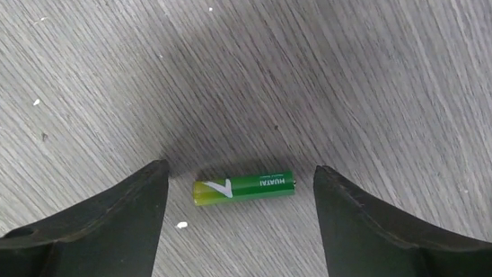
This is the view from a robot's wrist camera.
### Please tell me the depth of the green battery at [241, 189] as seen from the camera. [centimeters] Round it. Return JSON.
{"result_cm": 15}

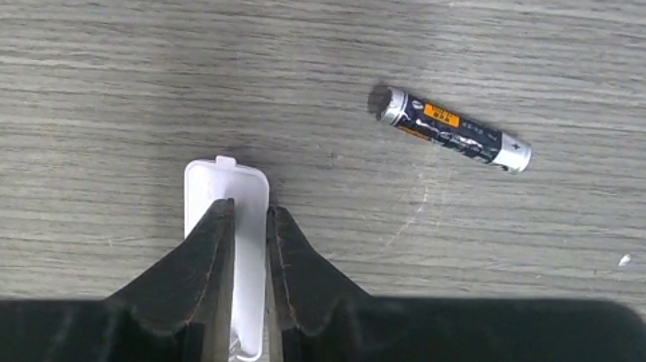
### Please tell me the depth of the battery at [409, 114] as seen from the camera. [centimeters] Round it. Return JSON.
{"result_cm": 14}

